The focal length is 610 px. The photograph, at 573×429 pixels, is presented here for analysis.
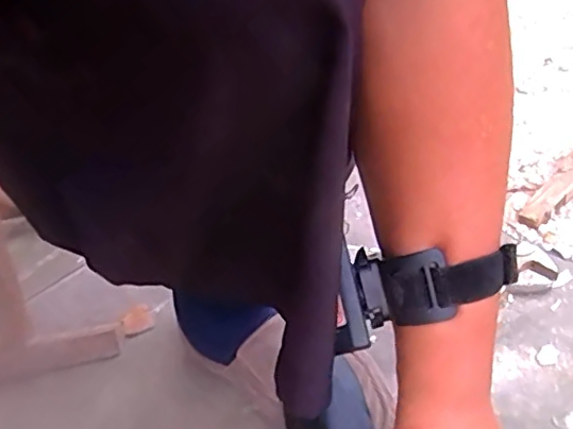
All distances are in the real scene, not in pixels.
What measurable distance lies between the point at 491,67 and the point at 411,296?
0.114m

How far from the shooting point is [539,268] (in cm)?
58.0

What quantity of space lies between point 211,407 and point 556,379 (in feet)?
1.008

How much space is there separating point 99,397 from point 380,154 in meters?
0.427

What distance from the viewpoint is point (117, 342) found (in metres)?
0.629

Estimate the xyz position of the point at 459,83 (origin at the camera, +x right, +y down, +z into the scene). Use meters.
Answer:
(0.080, -0.060, 0.273)

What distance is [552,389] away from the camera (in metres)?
0.486

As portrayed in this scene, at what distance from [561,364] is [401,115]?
341 mm

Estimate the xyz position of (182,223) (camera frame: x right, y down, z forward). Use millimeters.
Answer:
(-45, 5, 292)

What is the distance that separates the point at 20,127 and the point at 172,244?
8.2 cm

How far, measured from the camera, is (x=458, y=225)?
0.931 feet

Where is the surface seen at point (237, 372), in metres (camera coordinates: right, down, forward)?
(-0.038, 0.133, 0.516)

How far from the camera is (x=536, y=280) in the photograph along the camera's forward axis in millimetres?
573

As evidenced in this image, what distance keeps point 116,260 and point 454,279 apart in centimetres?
17.6

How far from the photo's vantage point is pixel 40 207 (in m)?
0.354

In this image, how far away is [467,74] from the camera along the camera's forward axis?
27.2 cm

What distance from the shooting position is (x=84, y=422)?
0.593 meters

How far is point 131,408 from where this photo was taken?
0.586 m
